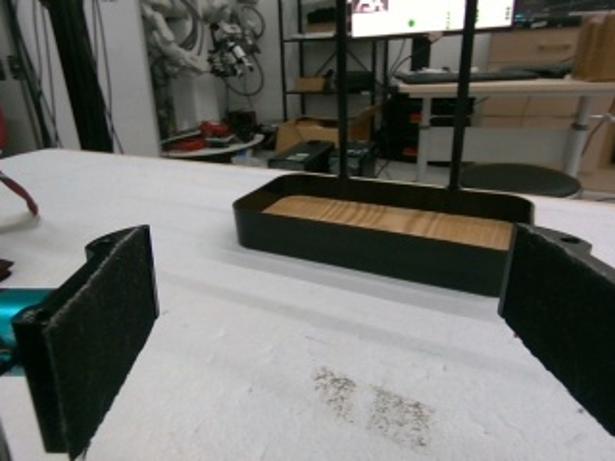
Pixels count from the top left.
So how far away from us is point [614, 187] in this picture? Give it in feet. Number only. 7.2
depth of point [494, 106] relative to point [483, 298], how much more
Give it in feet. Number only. 5.7
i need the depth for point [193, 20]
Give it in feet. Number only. 9.2
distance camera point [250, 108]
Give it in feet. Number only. 11.4
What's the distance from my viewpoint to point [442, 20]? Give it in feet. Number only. 5.1
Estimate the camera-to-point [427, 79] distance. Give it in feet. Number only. 4.6
